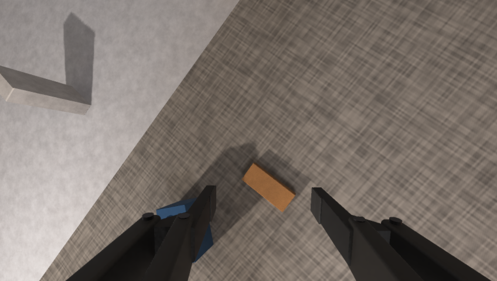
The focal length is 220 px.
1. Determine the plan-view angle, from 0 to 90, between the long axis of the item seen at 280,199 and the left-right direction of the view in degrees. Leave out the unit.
36
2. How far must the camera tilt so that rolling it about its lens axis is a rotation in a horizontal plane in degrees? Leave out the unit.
15
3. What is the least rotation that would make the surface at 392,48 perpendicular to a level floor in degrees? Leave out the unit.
90
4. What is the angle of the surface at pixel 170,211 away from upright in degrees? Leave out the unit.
90
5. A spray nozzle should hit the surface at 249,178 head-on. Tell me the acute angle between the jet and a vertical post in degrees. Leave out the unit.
0
